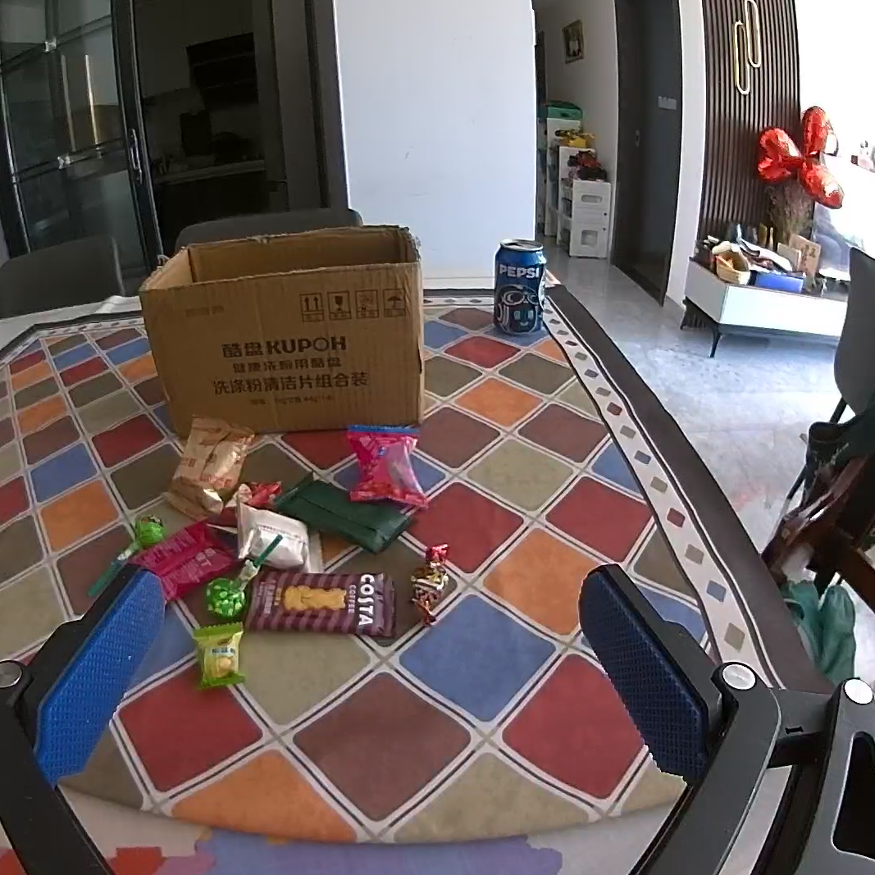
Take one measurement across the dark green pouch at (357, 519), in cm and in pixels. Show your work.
Physical span ≈ 8.7 cm
Endpoints: (286, 491), (398, 535)
Span in the image = √((398 − 286)² + (535 − 491)²) = 120 px
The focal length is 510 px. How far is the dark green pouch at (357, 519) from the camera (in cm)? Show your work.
Distance = focal length × physical span ÷ span in the image = 510 × 8.7 ÷ 120 = 37.0 cm
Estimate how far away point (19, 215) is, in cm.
159.4
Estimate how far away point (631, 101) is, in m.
2.64
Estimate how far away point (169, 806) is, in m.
0.18
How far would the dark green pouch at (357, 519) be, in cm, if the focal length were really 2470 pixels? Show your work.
Distance = focal length × physical span ÷ span in the image = 2470 × 8.7 ÷ 120 = 179.1 cm
